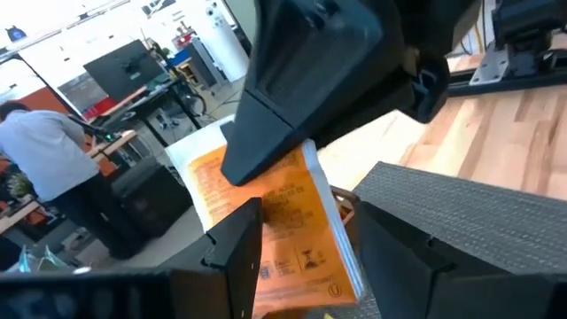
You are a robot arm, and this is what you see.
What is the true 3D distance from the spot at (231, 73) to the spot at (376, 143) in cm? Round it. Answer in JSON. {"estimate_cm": 467}
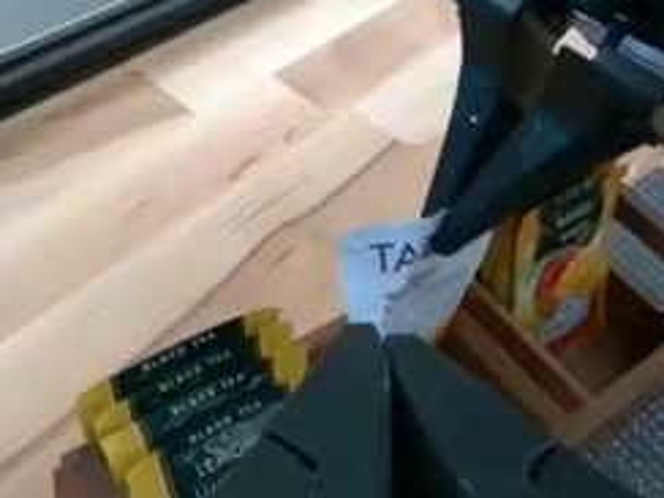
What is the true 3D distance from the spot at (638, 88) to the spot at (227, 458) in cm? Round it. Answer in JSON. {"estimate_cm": 15}
